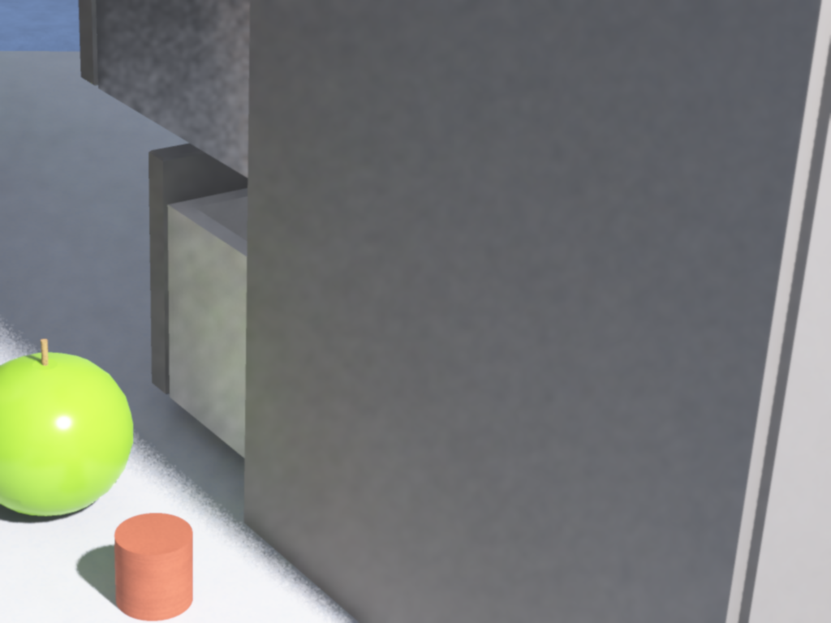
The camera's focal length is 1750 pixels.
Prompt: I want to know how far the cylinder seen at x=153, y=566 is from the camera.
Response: 61 centimetres.

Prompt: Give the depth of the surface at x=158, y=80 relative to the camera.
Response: 69 centimetres.

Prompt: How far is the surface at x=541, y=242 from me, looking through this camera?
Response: 49 centimetres.

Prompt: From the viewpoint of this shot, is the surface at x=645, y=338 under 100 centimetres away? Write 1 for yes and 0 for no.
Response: 1

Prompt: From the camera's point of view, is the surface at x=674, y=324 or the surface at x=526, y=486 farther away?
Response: The surface at x=526, y=486.

